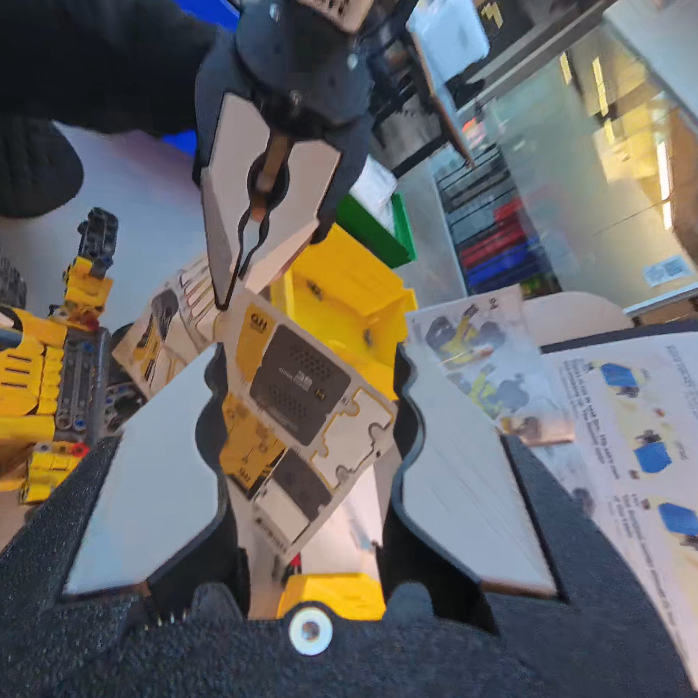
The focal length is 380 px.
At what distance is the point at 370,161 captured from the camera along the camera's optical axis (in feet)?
2.665

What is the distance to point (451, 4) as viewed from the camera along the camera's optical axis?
3.547 metres

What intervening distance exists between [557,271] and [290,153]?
476.4cm

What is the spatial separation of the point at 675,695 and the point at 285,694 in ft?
0.164

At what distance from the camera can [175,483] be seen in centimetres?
7.3

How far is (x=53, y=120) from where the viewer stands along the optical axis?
292mm

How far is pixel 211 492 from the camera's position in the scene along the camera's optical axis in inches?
2.81

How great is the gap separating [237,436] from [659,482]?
0.362 metres

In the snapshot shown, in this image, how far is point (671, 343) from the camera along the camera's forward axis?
40.3 cm

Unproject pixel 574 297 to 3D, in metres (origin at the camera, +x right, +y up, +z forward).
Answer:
(0.237, 0.051, 0.445)

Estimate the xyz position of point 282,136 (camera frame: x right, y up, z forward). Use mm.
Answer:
(-39, 115, 220)

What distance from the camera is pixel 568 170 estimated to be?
4.807 meters

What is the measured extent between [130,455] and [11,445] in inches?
6.40

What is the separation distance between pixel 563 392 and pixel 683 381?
9.9 cm

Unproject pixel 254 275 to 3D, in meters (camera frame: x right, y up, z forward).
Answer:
(-0.047, 0.034, 0.184)

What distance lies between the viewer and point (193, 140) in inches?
20.17

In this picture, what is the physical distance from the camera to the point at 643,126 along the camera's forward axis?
4.514m

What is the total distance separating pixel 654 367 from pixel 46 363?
0.494m
